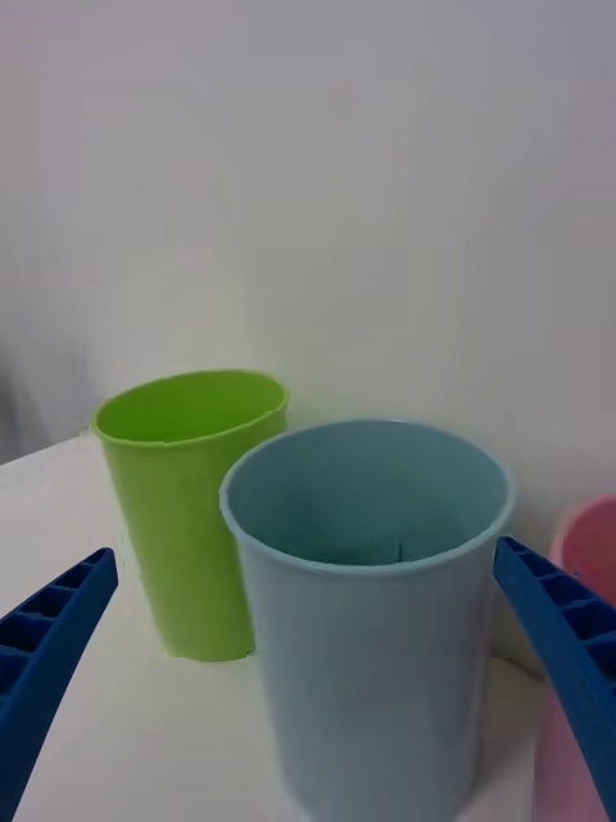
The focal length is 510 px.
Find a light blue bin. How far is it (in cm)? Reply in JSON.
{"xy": [366, 604], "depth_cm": 22.9}
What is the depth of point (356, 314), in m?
0.415
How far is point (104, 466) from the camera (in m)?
0.823
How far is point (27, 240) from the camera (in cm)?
93.0
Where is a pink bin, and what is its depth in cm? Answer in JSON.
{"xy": [565, 760], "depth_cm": 21.1}
